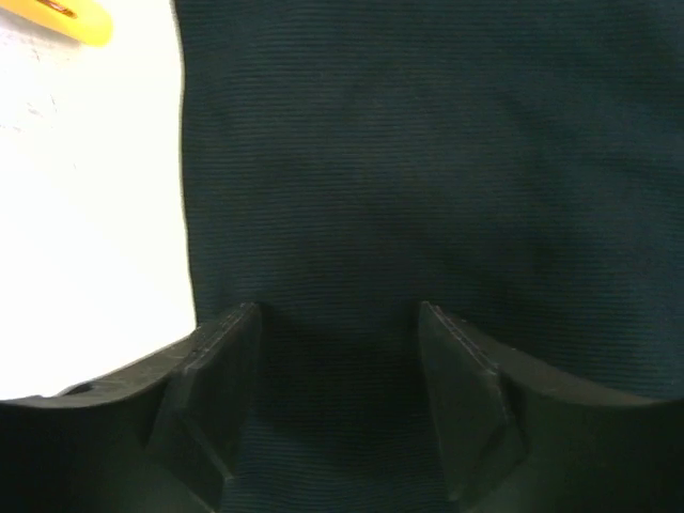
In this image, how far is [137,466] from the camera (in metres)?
0.064

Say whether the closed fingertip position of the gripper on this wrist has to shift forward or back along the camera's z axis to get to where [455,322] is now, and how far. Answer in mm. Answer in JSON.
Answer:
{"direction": "back", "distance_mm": 29}

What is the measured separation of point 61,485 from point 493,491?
0.073 m

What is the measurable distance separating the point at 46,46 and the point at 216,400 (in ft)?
0.487

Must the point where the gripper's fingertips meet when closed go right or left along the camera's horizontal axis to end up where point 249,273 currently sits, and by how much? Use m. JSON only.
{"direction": "left", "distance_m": 0.028}

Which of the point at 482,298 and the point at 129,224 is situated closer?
the point at 482,298

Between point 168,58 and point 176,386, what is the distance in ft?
0.409

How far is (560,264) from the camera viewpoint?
132mm

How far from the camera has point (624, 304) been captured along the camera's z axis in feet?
0.420

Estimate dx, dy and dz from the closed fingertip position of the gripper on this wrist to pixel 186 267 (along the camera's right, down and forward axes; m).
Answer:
(-0.055, -0.014, 0.010)

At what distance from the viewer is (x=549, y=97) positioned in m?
0.132

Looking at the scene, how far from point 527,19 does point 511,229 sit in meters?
0.065

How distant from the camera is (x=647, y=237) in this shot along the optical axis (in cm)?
12.9

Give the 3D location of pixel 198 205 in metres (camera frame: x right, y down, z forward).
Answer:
(-0.052, -0.018, 0.153)

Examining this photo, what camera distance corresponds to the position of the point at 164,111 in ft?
0.504

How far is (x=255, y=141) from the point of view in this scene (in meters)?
0.143

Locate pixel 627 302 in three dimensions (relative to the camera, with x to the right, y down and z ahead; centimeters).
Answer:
(8.9, 1.5, 12.8)

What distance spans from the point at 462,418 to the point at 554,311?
54 millimetres

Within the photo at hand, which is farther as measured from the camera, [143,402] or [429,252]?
[429,252]

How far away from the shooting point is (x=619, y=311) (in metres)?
0.128

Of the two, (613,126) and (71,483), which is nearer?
(71,483)

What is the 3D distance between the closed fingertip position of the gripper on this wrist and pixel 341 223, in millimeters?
31

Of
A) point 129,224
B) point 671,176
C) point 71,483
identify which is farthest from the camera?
point 129,224

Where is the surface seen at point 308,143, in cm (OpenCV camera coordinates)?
(-1.0, -3.7, 13.8)

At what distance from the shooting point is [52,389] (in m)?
0.169

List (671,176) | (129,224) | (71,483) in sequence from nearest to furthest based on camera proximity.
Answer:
(71,483)
(671,176)
(129,224)

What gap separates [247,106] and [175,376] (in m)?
0.096
